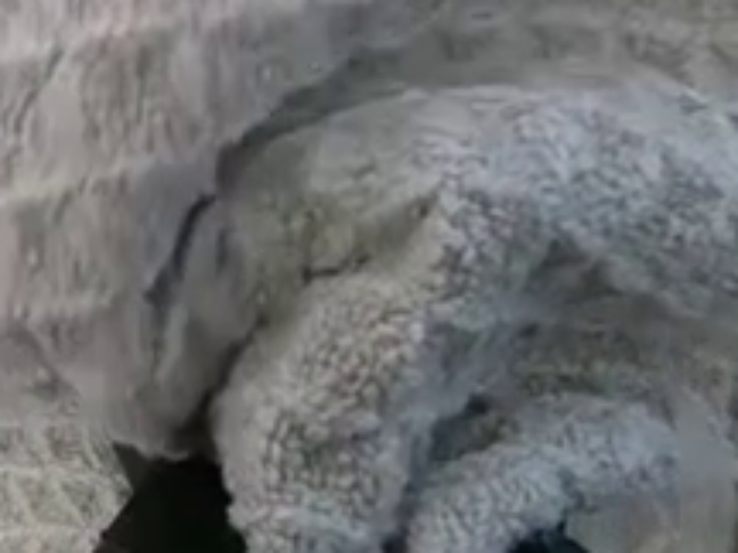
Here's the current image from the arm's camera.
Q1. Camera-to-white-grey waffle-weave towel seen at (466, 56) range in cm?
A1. 8.6cm.

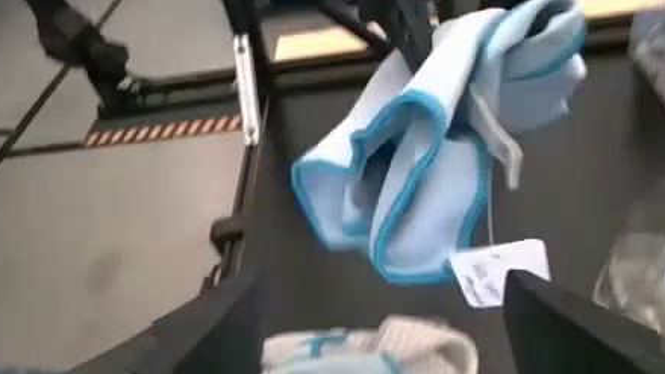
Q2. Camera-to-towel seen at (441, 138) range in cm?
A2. 18.5cm.

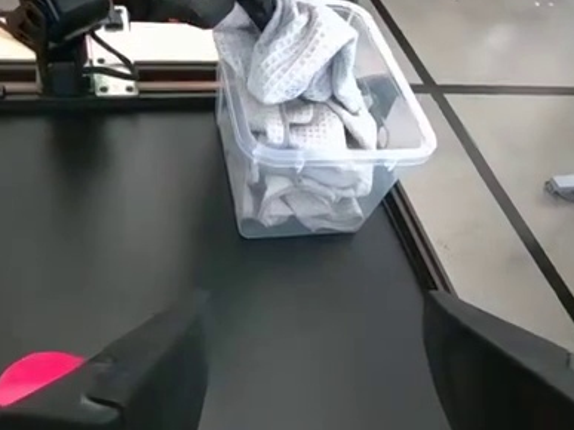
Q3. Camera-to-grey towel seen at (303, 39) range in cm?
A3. 40.6cm.

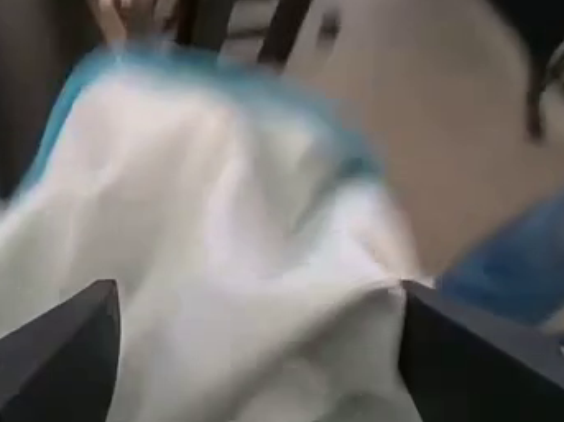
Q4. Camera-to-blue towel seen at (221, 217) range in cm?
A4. 11.0cm.

